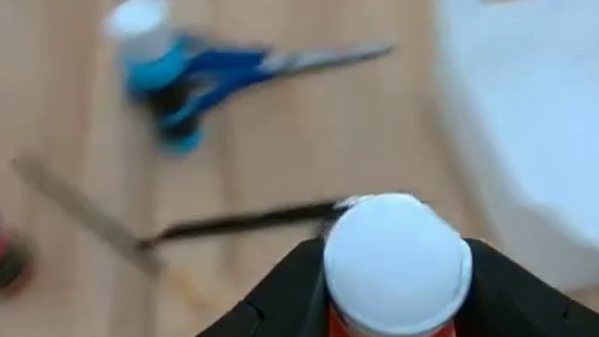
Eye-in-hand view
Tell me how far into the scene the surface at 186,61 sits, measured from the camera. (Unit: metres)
0.287 m
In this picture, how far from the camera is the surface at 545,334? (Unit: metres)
0.061 m
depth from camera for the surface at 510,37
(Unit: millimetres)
344 mm
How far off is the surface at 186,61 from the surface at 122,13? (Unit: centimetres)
4.2 cm
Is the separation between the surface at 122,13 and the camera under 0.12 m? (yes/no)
no
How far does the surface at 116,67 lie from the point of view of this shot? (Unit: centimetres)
37.5 cm
